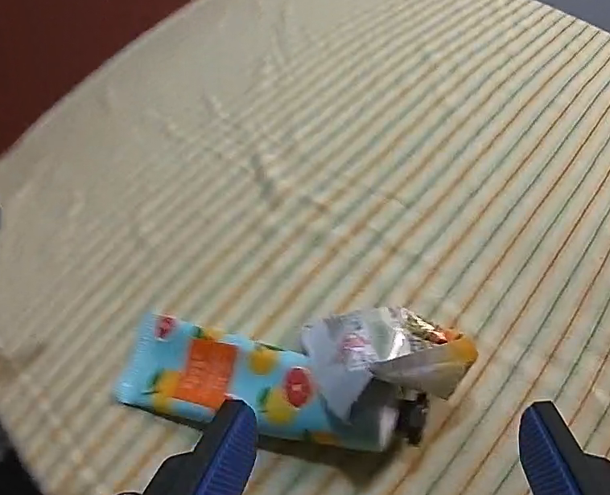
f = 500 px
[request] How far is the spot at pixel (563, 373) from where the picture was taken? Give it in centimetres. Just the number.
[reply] 15.6
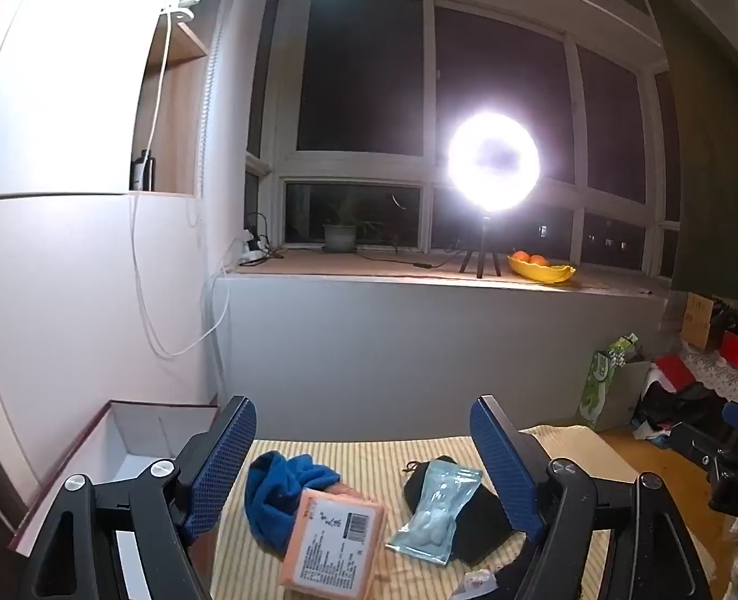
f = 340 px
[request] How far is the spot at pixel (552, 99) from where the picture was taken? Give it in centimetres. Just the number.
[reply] 134.7
